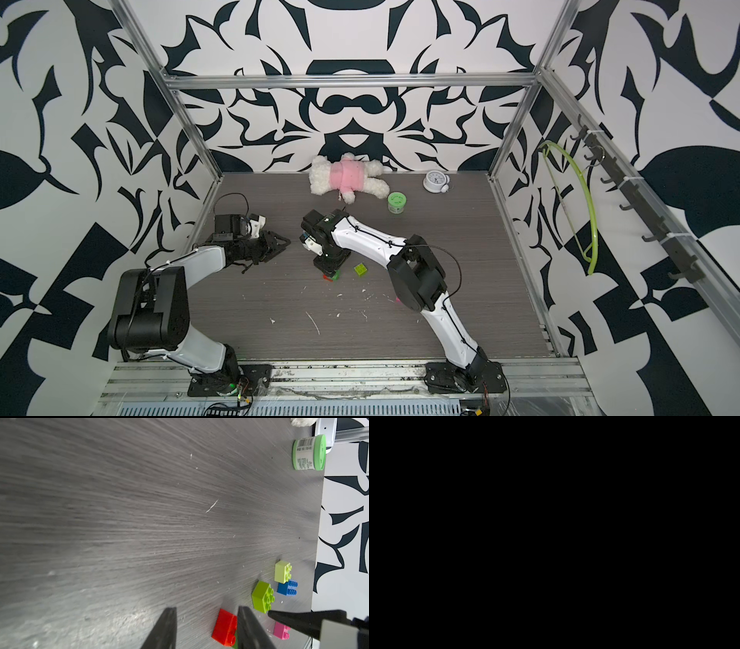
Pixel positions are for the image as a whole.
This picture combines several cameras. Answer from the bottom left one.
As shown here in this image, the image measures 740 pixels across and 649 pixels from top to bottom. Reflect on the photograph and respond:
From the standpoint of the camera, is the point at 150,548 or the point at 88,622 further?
the point at 150,548

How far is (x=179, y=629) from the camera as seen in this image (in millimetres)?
196

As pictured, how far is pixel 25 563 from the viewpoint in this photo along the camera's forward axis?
0.106m

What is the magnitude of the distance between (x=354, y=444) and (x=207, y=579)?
81.8cm

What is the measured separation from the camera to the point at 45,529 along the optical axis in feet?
0.357

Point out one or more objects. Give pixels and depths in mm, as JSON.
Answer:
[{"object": "lego", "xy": [262, 596], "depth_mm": 293}]

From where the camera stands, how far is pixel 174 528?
0.563ft

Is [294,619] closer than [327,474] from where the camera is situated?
Yes

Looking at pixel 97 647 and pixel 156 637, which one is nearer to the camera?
pixel 156 637

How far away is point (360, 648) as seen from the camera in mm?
112

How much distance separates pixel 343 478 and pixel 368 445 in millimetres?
130

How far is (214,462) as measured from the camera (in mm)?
196

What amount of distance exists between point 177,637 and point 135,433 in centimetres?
17.1

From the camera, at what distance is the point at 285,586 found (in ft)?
1.255

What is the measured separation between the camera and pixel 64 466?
0.356 ft

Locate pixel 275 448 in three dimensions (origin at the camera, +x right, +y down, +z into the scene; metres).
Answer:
(0.158, -0.139, 0.305)

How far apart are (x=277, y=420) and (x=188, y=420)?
223mm

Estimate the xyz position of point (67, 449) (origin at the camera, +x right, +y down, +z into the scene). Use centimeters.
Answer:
(-6.4, -4.4, 10.8)
